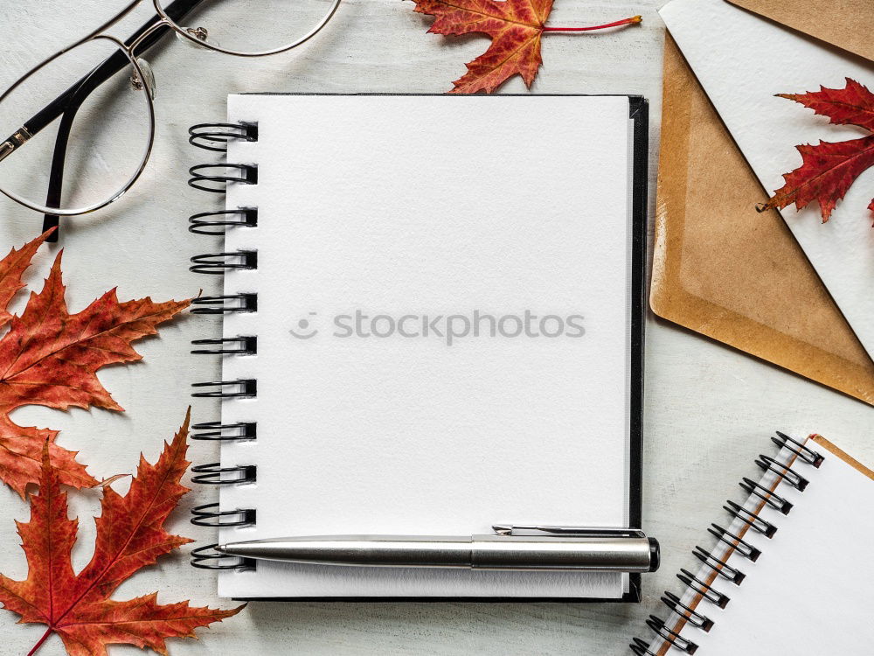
Quick one: is the spiral notebook located at (426, 332) under 6 centimeters wide? No
Quick one: is the black spiral binding located at (223, 344) under 1 centimeter wide? No
Estimate how far from the lens the pen clip located at (564, 531) is. 23.1 centimeters
Guess the length of the silver ballpoint pen located at (471, 548). 13.2 centimeters
What's the camera depth reading for the black spiral binding located at (223, 344)? 23.7 centimeters
The spiral notebook located at (426, 332) is how far from the camera? 23.7 centimeters
